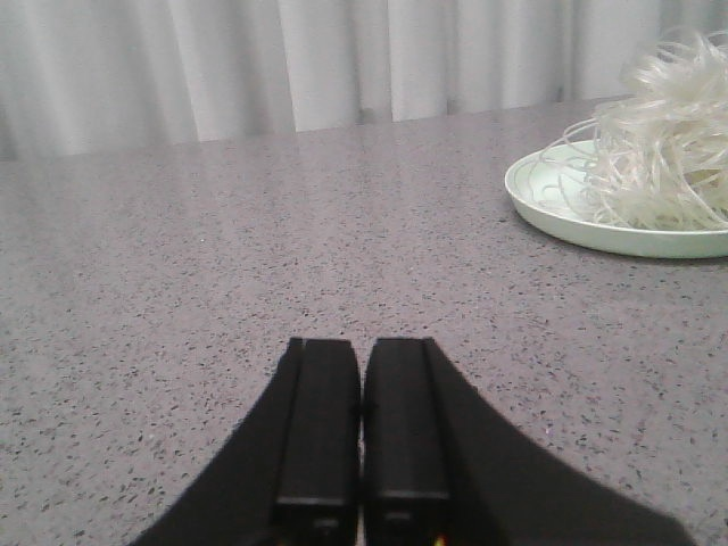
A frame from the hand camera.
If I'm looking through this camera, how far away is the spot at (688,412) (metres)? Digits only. 0.204
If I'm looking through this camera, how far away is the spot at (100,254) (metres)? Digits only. 0.403
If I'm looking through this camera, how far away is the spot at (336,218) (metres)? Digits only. 0.413
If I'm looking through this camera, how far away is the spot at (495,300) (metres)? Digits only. 0.286
